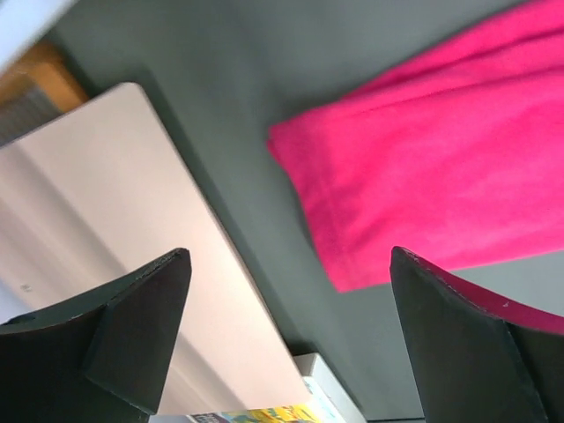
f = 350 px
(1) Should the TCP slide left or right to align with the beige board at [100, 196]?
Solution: left
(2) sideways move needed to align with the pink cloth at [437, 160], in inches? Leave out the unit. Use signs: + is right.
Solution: +3.7
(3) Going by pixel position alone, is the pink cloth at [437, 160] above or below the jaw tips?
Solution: above
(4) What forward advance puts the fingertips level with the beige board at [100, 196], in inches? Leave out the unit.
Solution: 3.3
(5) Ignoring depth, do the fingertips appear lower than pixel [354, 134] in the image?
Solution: yes
